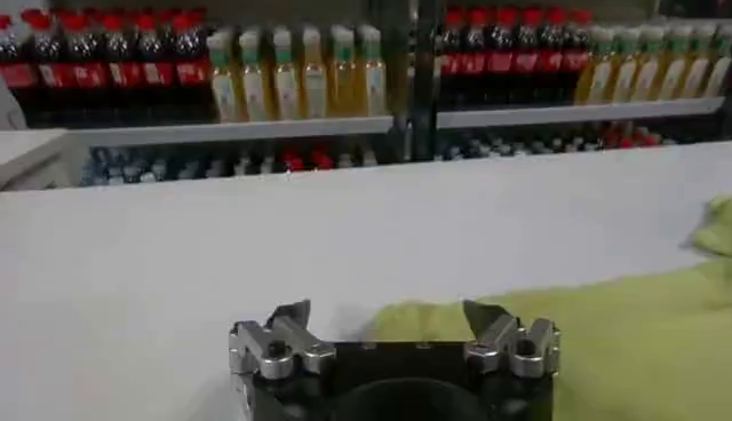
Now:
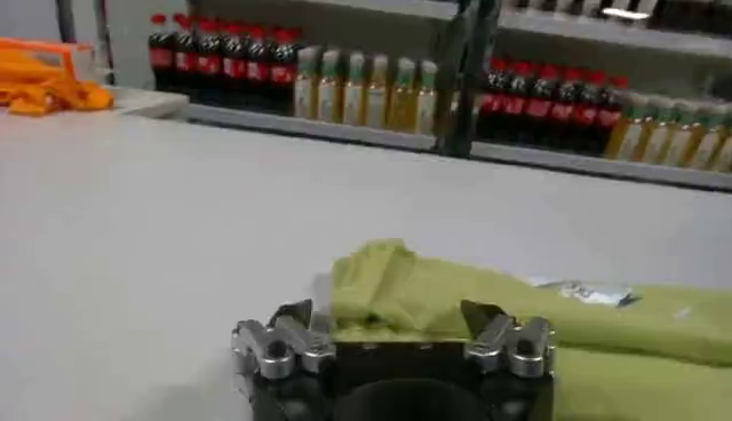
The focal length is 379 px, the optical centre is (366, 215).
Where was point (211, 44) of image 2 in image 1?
[85, 47]
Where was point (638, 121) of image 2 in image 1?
[606, 59]
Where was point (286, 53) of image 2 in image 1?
[191, 43]
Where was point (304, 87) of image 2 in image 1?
[224, 83]
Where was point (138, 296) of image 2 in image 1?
out of view
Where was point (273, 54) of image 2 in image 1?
[175, 47]
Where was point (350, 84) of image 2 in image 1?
[280, 69]
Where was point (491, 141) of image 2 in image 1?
[456, 108]
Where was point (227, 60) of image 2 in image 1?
[113, 65]
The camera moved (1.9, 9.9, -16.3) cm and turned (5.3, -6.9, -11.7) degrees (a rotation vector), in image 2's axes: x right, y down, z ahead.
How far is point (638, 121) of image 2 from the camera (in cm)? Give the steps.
Same point in image 1: (606, 59)
Lens distortion: small
With the camera's turn undone = (606, 59) rotated by (-5.3, 6.9, 11.7) degrees = (693, 145)
Shift in x = 693 − 638 = 55 px
Pixels from centre = 693 − 366 = 327 px
Depth = (focal length × move right − pixels from centre × move ahead) / shift = (379 × 1.9 − 327 × (-16.3)) / 55 = (720.1 − (-5330.1)) / 55 = 6050.2 / 55 = 110.0 cm
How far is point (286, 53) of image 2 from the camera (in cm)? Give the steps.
Same point in image 1: (191, 43)
Lens distortion: small
With the camera's turn undone = (191, 43) rotated by (-5.3, 6.9, 11.7) degrees = (280, 65)
Shift in y = 65 − 53 = 12 px
Pixels from centre = 65 − 215 = -150 px
Depth = (focal length × move down − pixels from centre × move ahead) / shift = (379 × 9.9 − (-150) × (-16.3)) / 12 = (3752.1 − 2445) / 12 = 1307.1 / 12 = 108.9 cm
